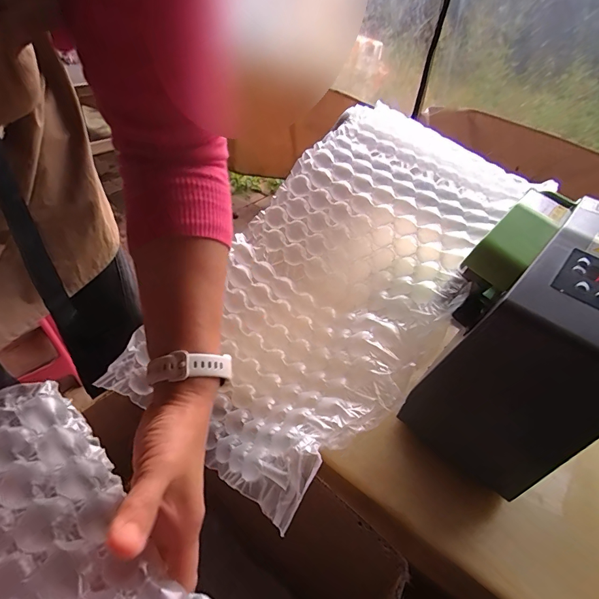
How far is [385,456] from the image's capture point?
0.482 meters

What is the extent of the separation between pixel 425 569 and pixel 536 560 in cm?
12.7

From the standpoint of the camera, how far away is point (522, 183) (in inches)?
23.57

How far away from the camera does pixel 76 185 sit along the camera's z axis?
0.482m

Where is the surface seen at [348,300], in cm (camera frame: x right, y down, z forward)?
(6.6, 0.3, 50.7)

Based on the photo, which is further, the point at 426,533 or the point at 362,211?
the point at 362,211

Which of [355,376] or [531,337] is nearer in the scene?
[531,337]

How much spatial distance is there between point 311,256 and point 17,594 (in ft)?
1.453

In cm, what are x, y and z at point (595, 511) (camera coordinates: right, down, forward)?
(39.0, 28.0, 47.5)

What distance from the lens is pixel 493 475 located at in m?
0.430

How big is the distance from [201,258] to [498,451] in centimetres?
38.9

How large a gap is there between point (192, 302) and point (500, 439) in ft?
1.208

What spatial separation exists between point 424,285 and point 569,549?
364 mm

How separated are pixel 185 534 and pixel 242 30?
2028 mm

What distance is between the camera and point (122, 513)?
181mm

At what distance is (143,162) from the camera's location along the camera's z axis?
0.907 feet

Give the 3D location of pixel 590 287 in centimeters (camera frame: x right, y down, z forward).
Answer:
(27.5, -1.0, 35.2)

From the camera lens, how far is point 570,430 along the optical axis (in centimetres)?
34.3

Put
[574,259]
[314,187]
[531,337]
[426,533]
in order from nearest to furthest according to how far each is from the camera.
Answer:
[531,337]
[574,259]
[426,533]
[314,187]

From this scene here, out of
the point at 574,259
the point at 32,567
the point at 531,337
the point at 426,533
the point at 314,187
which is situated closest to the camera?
the point at 32,567

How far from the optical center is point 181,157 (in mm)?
278

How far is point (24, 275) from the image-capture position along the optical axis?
49.9cm
